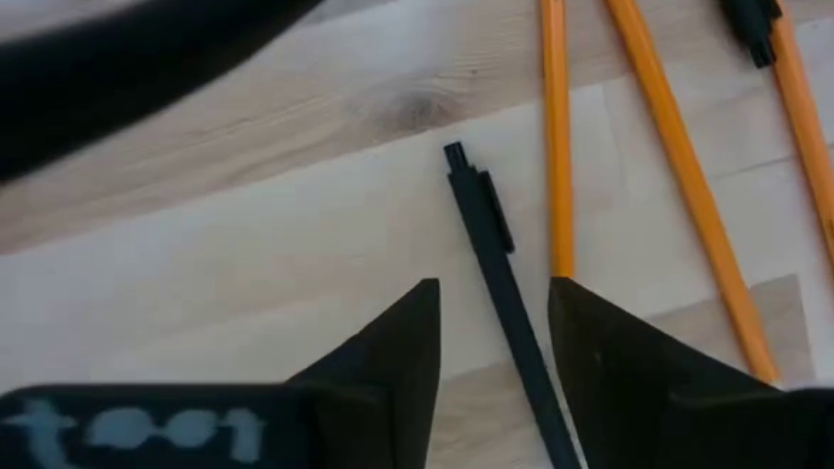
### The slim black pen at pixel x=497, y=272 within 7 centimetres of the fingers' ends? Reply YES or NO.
YES.

